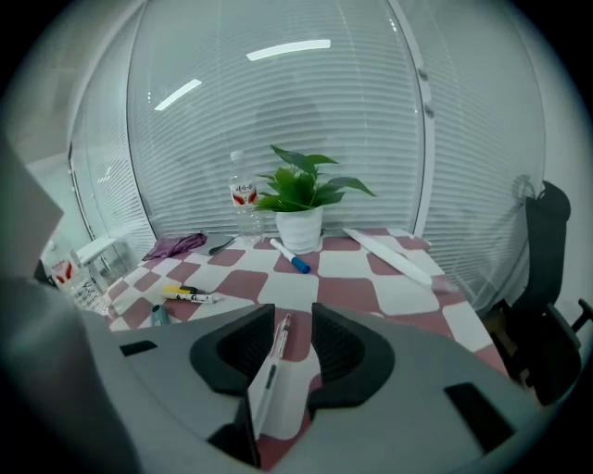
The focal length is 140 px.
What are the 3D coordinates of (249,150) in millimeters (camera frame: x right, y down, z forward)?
(-128, -237, 349)

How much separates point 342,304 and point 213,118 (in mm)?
557

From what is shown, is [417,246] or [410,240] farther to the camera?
[410,240]

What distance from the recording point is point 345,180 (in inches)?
8.15

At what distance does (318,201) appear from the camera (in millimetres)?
252

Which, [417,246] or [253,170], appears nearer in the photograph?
[417,246]

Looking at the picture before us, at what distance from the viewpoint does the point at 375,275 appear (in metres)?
0.210

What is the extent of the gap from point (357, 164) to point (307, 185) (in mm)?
186

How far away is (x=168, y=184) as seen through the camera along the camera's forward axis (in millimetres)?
428

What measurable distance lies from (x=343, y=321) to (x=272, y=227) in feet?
1.195

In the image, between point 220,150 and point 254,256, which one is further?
point 220,150

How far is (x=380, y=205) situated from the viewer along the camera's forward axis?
1.179 ft

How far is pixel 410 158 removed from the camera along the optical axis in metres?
0.285

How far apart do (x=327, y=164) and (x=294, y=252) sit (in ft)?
0.790

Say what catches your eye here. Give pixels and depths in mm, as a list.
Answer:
- pot [299, 230]: 258 mm
- pen [275, 348]: 125 mm

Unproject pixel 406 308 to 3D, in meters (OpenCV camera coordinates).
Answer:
(0.147, 0.098, 0.143)

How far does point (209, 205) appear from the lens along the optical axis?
44.2 centimetres

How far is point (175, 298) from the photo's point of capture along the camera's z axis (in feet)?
0.626
